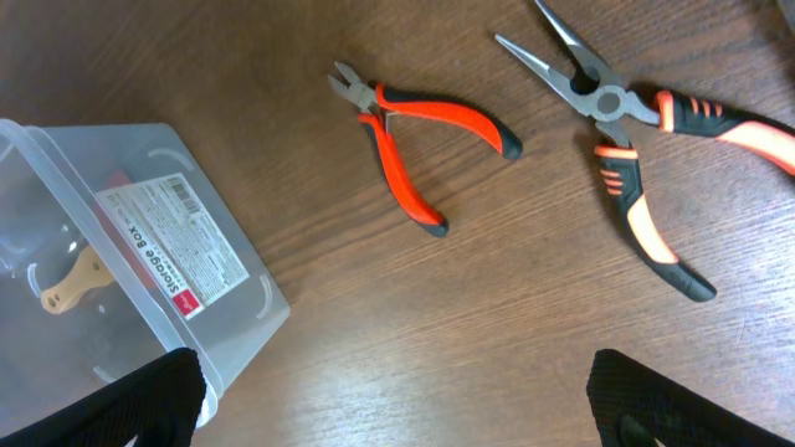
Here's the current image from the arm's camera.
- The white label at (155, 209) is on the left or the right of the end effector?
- Should be left.
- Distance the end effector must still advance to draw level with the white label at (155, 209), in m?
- The white label at (155, 209): 0.144 metres.
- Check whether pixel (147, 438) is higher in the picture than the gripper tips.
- No.
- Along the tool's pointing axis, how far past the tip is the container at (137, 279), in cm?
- The container at (137, 279): 10.2 centimetres.
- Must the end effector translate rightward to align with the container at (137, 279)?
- no
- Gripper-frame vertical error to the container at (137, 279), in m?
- Shift 0.041 metres down.
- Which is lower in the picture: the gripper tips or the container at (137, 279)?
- In the picture, the gripper tips appear lower than the container at (137, 279).
